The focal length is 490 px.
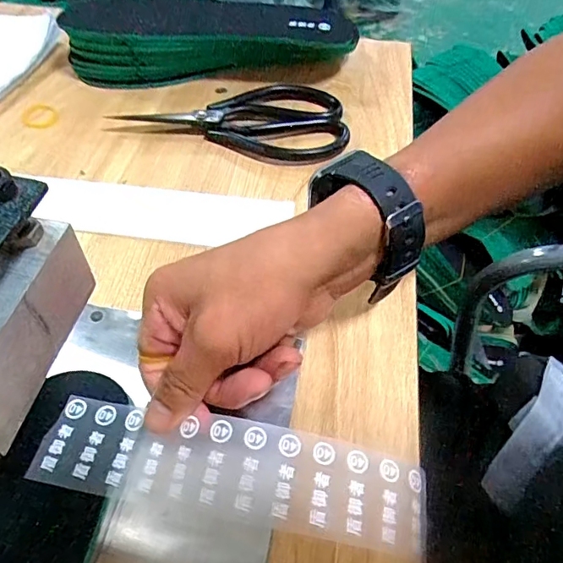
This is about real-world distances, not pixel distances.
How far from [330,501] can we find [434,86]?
2.522 feet

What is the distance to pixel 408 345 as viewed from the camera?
0.930 feet

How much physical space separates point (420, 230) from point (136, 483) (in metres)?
0.178

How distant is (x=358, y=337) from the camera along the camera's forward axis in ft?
0.932

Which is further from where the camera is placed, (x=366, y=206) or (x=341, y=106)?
(x=341, y=106)

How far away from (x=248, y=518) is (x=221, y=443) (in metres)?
0.033

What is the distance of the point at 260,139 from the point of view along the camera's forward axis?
0.401 m

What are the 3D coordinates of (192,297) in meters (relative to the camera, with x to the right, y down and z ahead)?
(-0.039, 0.007, 0.216)

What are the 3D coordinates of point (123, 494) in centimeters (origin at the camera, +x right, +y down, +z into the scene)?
(-7.2, 9.7, 22.3)

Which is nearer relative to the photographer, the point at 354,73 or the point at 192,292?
the point at 192,292

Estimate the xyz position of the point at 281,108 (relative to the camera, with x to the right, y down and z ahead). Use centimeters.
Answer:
(0.0, -14.9, 42.2)

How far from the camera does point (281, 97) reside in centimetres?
43.3

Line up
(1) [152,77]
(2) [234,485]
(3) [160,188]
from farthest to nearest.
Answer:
(1) [152,77] > (3) [160,188] > (2) [234,485]

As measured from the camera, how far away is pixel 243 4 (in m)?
2.192

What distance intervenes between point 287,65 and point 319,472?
1.333ft

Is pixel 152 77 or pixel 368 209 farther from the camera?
pixel 152 77

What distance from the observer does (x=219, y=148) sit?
15.57 inches

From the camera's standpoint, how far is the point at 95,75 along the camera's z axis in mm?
454

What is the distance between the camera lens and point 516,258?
1.503 ft

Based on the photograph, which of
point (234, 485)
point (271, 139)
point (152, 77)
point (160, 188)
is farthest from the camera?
point (152, 77)

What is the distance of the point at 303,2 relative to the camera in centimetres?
235.8

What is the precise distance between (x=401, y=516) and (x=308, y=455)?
0.160 feet

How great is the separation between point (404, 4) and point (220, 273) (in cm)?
267.1
